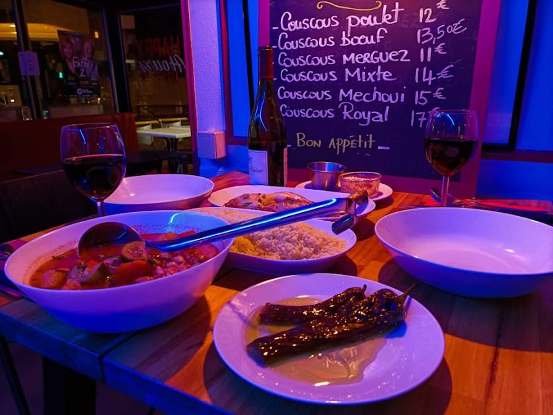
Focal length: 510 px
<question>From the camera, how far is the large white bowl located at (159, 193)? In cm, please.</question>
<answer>99</answer>
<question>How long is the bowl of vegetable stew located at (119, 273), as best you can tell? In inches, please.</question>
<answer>8</answer>
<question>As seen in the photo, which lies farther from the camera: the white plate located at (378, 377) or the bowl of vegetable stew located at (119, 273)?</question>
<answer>bowl of vegetable stew</answer>
